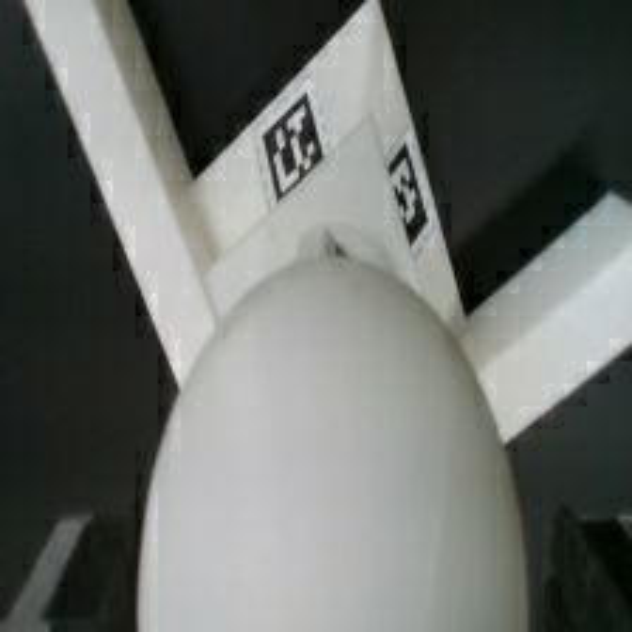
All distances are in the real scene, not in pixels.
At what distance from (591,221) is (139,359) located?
0.650 ft

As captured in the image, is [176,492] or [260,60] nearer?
[176,492]

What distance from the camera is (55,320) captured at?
0.203 meters

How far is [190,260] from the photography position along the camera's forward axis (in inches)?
6.57

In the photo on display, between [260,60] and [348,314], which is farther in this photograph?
[260,60]

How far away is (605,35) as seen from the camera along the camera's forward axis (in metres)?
0.177

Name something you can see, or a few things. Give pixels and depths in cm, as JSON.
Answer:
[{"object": "bulb", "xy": [334, 424], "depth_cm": 5.8}]

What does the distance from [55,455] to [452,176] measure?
0.199m

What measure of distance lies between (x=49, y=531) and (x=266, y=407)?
214 mm

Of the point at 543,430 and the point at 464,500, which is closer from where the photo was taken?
the point at 464,500

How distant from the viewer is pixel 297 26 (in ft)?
0.585

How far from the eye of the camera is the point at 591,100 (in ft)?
0.595

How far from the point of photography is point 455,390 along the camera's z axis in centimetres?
6.2

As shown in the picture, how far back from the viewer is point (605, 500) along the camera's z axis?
0.703ft

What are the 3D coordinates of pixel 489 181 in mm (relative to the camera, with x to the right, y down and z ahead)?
(71, -31, 188)

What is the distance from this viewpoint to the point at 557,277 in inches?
6.90

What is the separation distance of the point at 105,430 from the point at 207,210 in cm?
8.3

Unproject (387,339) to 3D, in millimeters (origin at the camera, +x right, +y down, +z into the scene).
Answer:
(10, 2, 63)
